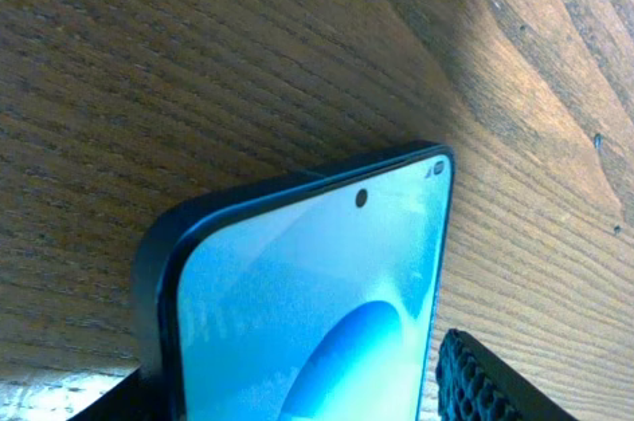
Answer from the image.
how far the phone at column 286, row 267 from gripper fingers 3.1 cm
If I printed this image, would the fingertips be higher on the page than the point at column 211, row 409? yes
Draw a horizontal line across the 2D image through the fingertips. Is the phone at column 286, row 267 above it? yes
